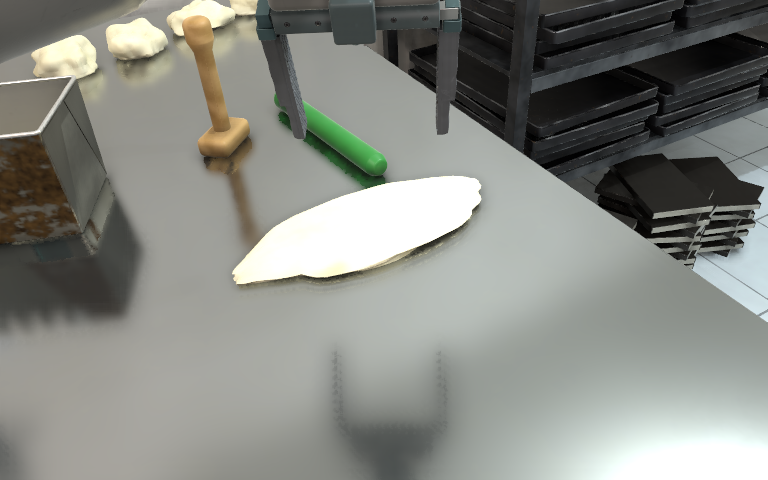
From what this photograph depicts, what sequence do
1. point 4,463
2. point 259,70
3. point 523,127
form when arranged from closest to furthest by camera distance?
1. point 4,463
2. point 259,70
3. point 523,127

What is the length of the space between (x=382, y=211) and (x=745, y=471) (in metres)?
0.448

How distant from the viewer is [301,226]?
0.711m

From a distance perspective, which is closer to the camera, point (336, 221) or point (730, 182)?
point (336, 221)

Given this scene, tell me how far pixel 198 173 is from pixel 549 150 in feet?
2.973

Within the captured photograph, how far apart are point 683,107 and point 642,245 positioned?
1193 mm

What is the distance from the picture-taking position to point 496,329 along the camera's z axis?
581mm

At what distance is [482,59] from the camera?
1359mm

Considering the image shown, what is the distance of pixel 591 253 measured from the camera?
0.663m

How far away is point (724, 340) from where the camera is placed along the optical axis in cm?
55.5

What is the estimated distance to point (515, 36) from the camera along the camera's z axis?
1223 millimetres

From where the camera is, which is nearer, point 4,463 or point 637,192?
point 4,463

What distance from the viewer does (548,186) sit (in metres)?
0.772

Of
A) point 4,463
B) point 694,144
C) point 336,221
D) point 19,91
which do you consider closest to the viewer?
point 4,463

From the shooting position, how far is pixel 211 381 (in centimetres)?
54.8

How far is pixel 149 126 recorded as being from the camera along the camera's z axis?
967mm

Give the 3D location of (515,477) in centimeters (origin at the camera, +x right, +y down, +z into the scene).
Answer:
(10.4, 18.8, 45.9)

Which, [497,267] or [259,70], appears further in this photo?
[259,70]

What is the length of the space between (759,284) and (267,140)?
1.633 metres

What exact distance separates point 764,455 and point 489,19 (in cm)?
115.4

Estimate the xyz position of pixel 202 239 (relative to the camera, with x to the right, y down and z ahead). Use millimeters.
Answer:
(-225, -1, 720)

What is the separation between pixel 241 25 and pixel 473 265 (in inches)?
38.07

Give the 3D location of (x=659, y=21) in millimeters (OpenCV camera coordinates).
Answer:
(655, -520, 1382)
